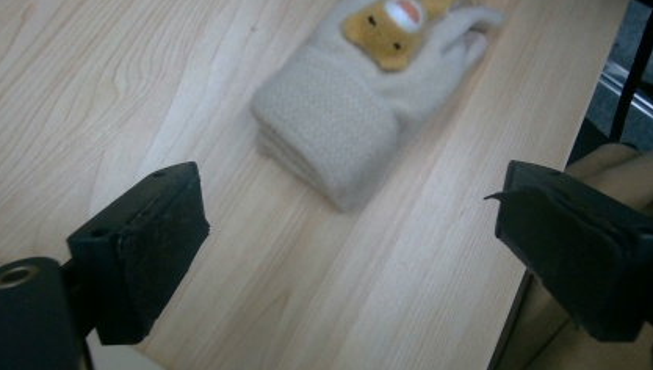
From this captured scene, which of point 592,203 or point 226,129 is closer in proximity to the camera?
point 592,203

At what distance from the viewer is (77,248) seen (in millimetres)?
60

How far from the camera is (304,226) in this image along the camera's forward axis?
0.201 metres

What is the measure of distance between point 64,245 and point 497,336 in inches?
9.89

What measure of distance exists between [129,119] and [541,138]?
0.272 meters

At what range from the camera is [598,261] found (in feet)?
0.199

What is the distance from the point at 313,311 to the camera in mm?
192

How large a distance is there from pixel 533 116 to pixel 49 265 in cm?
27.5

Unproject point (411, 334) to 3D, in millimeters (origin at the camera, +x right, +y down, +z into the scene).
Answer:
(49, 87, 196)

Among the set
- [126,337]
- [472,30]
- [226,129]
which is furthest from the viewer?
[472,30]

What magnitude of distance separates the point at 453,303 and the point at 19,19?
31.6 cm

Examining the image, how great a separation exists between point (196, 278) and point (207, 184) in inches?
2.10

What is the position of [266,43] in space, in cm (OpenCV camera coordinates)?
(-4.0, -9.5, 22.6)

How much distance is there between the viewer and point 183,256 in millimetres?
85

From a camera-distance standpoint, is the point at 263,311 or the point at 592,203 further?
the point at 263,311

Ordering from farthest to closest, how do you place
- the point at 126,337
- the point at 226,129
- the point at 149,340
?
the point at 226,129
the point at 149,340
the point at 126,337

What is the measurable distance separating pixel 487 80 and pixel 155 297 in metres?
0.249

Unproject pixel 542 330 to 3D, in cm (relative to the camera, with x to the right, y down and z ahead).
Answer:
(14.7, 9.8, 22.9)

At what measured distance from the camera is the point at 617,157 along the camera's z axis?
0.278 meters

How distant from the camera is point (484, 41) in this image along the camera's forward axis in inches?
9.24

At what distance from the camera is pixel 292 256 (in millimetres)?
196

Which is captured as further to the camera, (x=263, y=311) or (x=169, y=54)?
(x=169, y=54)

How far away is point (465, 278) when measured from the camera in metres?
0.208
